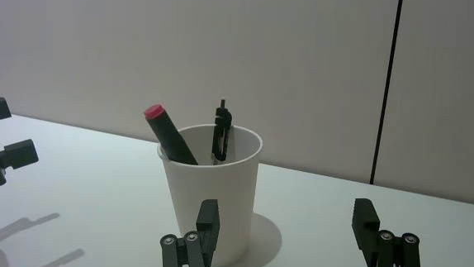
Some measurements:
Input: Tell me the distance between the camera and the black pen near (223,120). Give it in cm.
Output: 30.2
